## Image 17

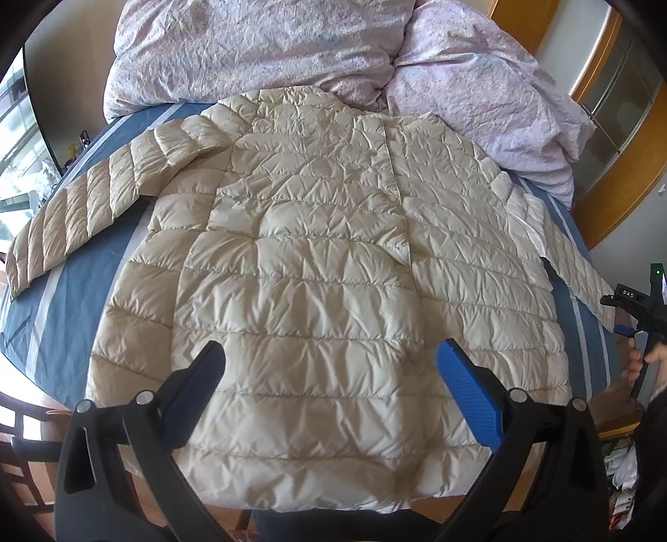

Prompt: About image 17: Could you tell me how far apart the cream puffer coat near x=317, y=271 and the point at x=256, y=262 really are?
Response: About 2.0 inches.

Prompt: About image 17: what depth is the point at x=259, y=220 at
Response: About 9.2 inches.

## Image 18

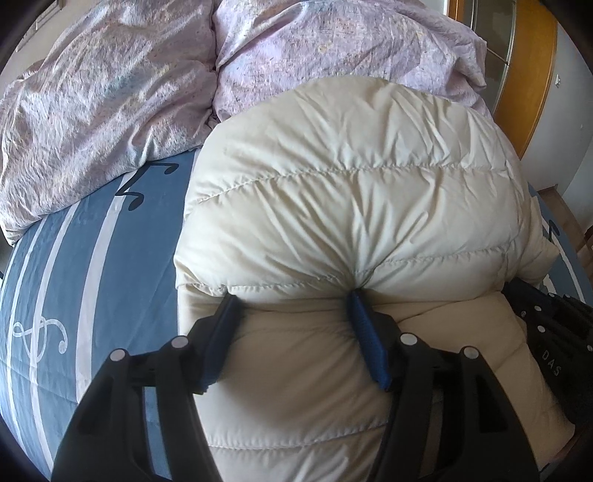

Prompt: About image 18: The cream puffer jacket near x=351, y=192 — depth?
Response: About 3.7 inches.

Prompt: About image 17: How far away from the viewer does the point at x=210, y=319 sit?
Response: About 7.2 inches.

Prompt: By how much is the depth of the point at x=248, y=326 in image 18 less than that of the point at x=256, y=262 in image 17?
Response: 4.2 inches.

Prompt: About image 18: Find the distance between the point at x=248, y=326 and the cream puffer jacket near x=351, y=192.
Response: About 3.0 inches.

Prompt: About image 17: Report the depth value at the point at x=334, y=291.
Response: About 8.2 inches.

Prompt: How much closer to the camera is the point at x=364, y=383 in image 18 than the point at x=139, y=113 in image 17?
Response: 10.9 inches.

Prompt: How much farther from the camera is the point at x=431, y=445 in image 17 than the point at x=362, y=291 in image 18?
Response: 2.1 inches.

